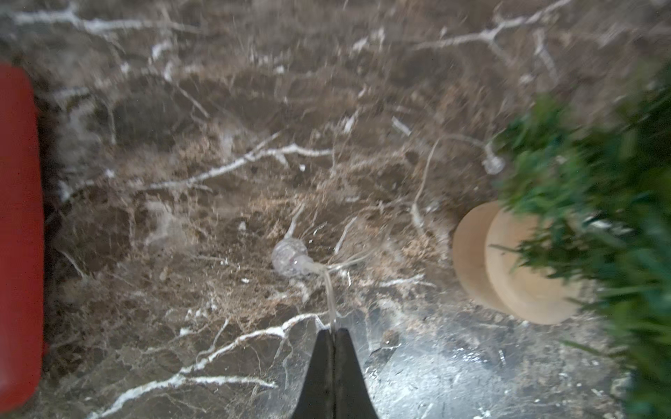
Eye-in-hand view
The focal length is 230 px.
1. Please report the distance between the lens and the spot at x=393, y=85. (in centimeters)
Roughly 26.8 cm.
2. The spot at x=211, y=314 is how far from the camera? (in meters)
It's roughly 0.226 m from the lens.
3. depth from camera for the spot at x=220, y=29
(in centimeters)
25.8 cm, roughly.
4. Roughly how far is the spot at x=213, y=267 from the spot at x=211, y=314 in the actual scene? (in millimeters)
41 mm or so.
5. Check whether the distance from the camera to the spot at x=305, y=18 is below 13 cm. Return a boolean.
False
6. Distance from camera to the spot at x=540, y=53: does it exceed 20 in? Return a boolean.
False
